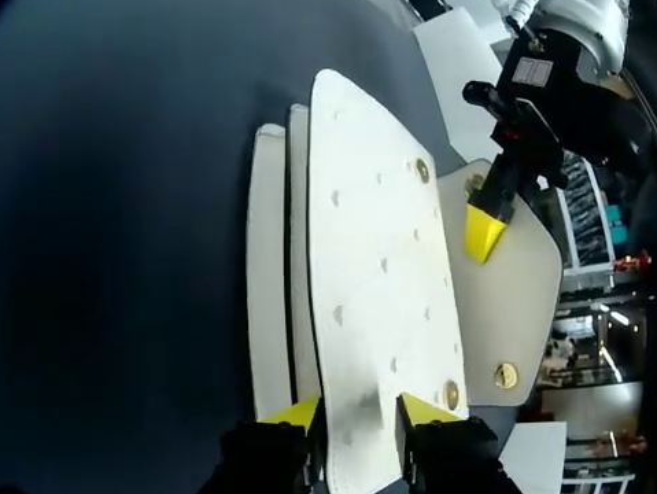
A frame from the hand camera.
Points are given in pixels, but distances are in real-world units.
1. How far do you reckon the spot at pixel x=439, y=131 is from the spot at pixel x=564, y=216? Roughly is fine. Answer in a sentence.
In the real scene, the spot at pixel x=439, y=131 and the spot at pixel x=564, y=216 are separated by 2.32 m, point to point.
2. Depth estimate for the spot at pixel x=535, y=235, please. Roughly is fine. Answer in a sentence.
The spot at pixel x=535, y=235 is at a depth of 0.16 m.
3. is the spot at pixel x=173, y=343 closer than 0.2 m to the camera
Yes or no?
yes
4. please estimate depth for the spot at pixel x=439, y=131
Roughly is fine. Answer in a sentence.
Along the camera's viewing axis, the spot at pixel x=439, y=131 is 0.42 m out.
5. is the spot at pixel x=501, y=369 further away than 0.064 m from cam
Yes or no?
yes
